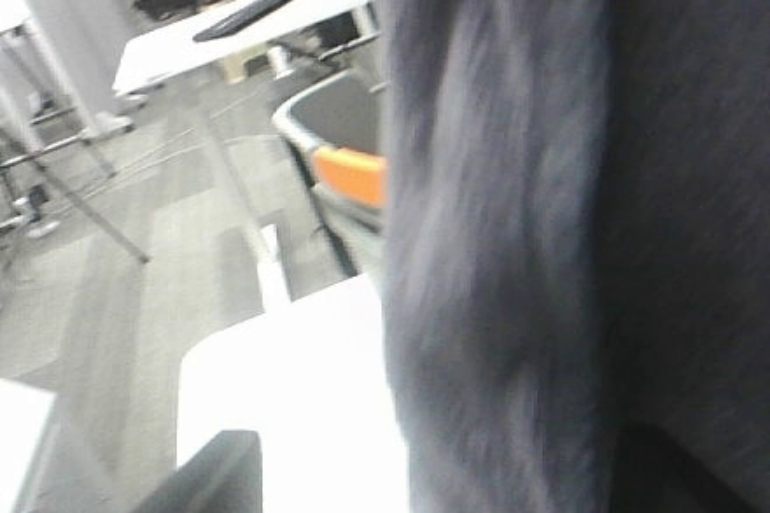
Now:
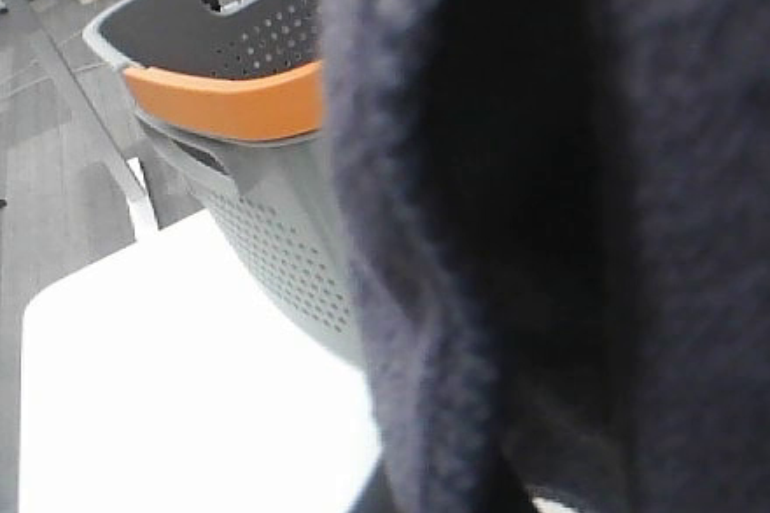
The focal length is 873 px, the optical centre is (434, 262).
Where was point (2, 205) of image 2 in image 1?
[145, 261]
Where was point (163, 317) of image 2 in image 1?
[311, 373]
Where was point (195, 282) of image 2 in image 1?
[341, 343]
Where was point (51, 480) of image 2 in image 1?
out of view
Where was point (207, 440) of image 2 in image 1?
[348, 491]
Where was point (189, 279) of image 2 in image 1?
[336, 339]
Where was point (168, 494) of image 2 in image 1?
out of view
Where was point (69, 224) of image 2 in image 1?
[203, 283]
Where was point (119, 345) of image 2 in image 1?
[270, 396]
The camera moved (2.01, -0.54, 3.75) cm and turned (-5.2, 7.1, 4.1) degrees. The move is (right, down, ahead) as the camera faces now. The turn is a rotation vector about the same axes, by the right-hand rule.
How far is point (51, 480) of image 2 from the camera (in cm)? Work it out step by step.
Match in image 1: out of view, so can't triangulate
Estimated depth ≈ 55.1 cm
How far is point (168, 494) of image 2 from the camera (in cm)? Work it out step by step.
Match in image 1: out of view, so can't triangulate
Estimated depth ≈ 51.3 cm
